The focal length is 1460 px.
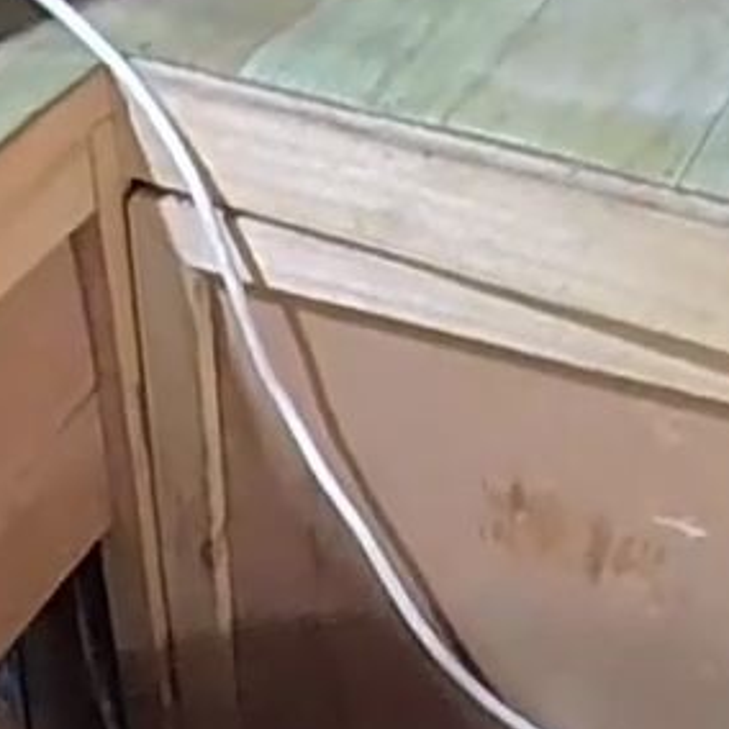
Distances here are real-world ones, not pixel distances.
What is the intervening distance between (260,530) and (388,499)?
113mm

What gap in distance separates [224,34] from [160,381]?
23.7cm

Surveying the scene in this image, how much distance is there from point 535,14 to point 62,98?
27.4cm

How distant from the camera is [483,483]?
912mm

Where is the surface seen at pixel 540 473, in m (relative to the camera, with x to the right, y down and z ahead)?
(0.104, 0.065, 0.886)

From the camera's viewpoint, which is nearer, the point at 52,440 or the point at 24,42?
the point at 24,42

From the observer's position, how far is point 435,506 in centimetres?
93.8

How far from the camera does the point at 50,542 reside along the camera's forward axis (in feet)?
3.286

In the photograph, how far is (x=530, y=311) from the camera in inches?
31.49

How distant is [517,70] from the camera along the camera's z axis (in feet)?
2.603

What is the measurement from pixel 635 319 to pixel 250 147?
227 mm

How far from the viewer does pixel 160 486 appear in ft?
3.289

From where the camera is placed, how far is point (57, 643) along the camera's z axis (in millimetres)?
1052

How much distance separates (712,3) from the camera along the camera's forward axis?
0.841 m

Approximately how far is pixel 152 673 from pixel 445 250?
50.7cm

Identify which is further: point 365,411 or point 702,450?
point 365,411

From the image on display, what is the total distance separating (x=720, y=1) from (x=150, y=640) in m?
0.614

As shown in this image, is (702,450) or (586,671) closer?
(702,450)

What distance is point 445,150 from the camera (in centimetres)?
75.5

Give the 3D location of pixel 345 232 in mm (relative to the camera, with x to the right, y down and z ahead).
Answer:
(-11, -73, 806)

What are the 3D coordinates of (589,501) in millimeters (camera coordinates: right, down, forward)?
(131, 81, 878)
